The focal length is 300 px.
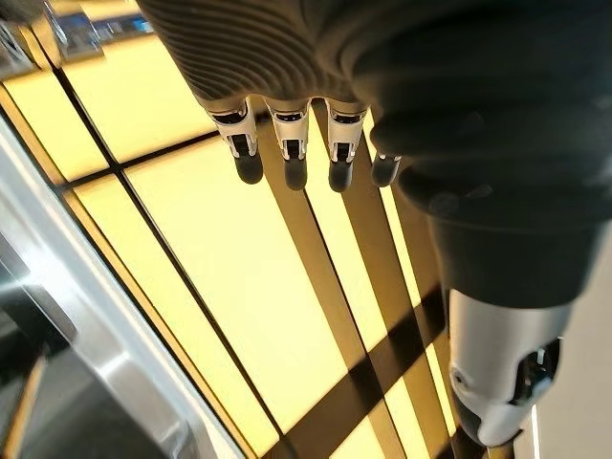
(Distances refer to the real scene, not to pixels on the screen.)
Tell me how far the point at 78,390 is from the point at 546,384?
0.305 meters

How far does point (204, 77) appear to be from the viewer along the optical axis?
0.255ft

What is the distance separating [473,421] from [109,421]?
29.5 centimetres

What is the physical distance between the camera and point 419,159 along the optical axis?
0.059m

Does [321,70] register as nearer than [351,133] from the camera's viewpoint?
Yes

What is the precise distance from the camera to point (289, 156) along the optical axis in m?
0.153

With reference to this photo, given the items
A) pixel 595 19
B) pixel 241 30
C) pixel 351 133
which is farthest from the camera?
pixel 351 133

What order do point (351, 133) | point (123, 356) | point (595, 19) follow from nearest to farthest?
point (595, 19), point (351, 133), point (123, 356)

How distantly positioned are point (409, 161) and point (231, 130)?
85 mm

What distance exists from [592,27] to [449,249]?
0.039 m

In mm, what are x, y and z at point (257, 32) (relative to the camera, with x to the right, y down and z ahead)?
(-11, -44, 62)

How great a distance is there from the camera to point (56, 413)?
0.231 meters

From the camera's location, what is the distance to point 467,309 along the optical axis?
0.066 m

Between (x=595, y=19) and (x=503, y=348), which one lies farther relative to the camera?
(x=503, y=348)

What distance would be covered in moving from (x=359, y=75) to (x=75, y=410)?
1.024 feet

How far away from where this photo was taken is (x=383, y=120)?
0.061 meters

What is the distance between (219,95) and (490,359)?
9.7cm

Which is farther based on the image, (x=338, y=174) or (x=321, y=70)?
(x=338, y=174)

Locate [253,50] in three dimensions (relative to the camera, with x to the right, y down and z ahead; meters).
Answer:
(-0.013, -0.044, 0.067)

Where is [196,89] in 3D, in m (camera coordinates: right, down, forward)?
(-0.032, -0.044, 0.085)

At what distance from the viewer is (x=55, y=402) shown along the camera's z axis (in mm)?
229

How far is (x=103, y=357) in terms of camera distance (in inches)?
9.93

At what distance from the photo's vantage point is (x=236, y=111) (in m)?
0.104
